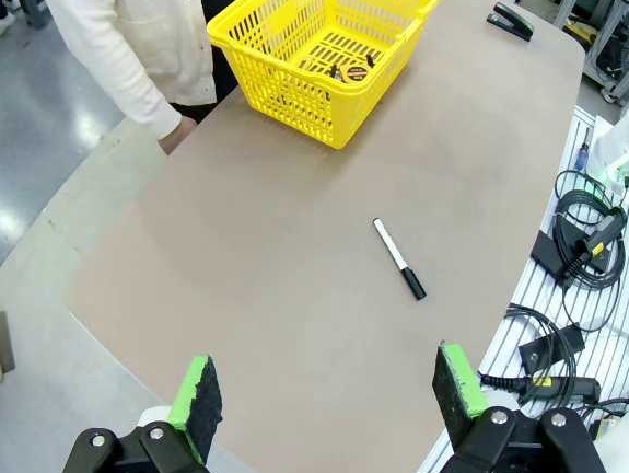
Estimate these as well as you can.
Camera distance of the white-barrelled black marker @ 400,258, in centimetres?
56
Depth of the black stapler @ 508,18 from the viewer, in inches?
30
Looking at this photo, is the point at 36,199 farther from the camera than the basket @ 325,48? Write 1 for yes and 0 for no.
1
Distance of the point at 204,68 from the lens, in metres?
0.75
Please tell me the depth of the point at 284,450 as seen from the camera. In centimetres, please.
47
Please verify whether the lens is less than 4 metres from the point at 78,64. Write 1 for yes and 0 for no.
1
